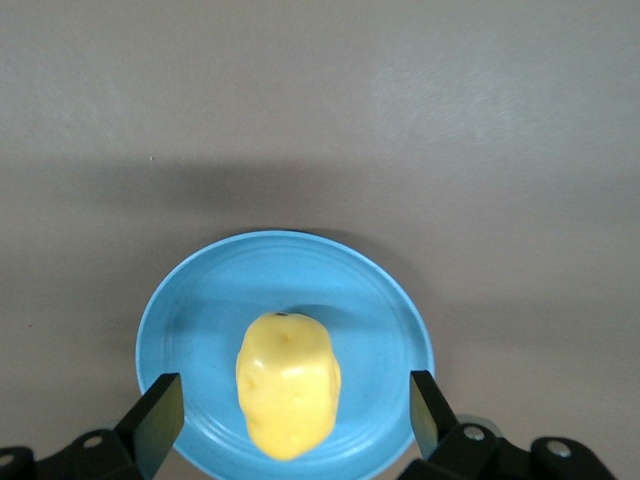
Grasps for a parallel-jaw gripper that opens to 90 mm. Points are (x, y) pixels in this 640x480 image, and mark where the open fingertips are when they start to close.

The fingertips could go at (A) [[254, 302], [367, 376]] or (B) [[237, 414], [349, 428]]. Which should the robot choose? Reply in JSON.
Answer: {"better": "B", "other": "slips"}

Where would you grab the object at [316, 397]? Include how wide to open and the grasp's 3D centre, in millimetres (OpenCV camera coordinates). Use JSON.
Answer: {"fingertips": [[233, 383], [357, 367]], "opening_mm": 84, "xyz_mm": [-18, 88, 254]}

